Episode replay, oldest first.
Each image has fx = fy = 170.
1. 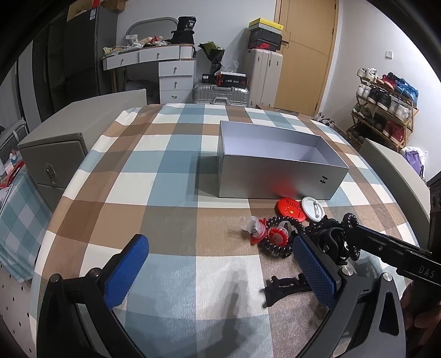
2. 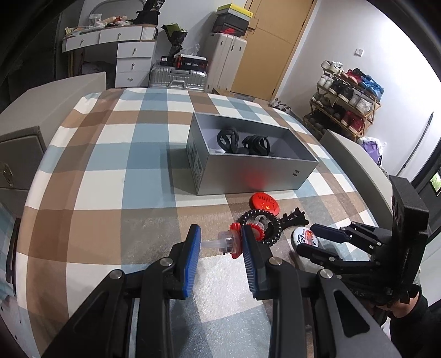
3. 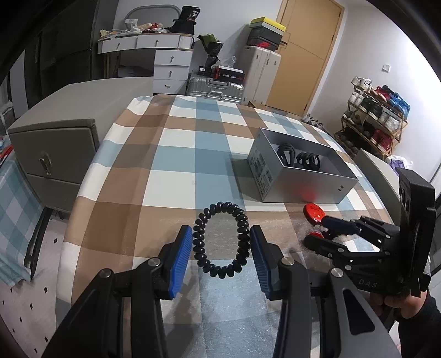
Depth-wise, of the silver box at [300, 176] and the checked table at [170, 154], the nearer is the silver box.
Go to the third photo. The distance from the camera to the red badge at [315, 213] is 22.5 cm.
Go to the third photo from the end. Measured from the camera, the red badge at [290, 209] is 20.0 cm away.
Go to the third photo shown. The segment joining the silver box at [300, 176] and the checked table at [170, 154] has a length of 19.3 cm.
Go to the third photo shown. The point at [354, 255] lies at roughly 11.8 cm from the camera.
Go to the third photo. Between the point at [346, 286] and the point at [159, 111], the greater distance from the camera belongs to the point at [159, 111].
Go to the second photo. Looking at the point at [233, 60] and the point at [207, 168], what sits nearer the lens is the point at [207, 168].
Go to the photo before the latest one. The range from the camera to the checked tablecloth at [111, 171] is 18.9 cm.
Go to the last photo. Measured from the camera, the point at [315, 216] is 21.9 cm away.
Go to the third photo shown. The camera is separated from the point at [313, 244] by 16.9 cm.
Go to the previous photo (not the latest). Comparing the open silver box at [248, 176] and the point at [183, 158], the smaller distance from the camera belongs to the open silver box at [248, 176].
